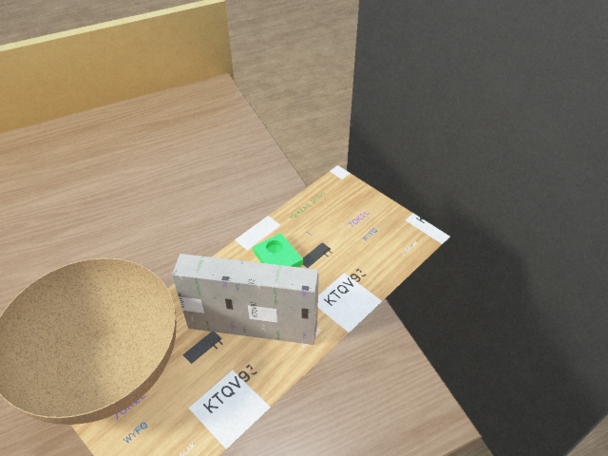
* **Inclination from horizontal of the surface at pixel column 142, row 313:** 48 degrees
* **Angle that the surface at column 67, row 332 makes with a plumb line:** 46 degrees
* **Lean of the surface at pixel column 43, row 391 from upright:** 45 degrees
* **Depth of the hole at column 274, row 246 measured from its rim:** 0.4 inches
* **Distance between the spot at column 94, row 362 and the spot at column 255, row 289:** 9.7 inches
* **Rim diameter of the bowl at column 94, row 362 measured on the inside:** 8.3 inches
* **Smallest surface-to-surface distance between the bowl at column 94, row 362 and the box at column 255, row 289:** 0.4 inches
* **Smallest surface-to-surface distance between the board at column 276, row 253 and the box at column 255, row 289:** 2.5 inches
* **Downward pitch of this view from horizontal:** 49 degrees
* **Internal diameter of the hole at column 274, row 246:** 1.0 inches
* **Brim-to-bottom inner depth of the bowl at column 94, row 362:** 3.6 inches
